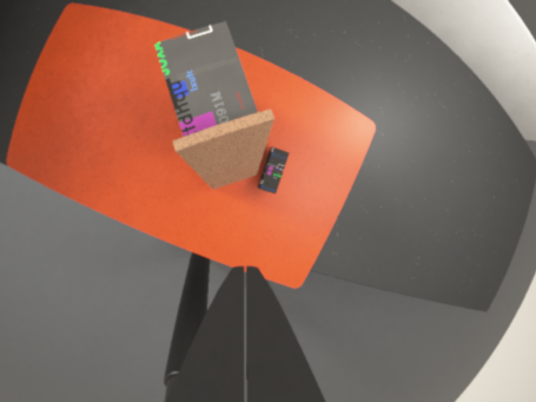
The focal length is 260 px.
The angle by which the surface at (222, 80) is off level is 0 degrees.
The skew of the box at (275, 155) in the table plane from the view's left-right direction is 71 degrees.
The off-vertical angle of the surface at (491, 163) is 90 degrees.
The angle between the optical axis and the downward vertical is 15 degrees.
